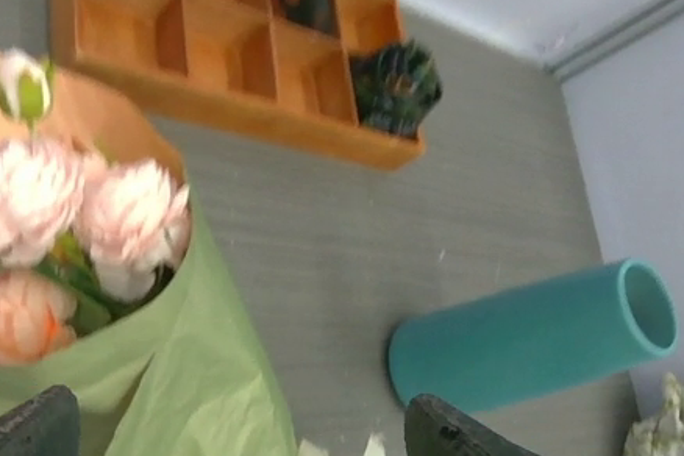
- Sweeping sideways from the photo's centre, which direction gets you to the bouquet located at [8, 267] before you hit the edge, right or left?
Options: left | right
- left
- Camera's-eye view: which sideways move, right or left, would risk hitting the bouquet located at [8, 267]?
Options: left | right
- left
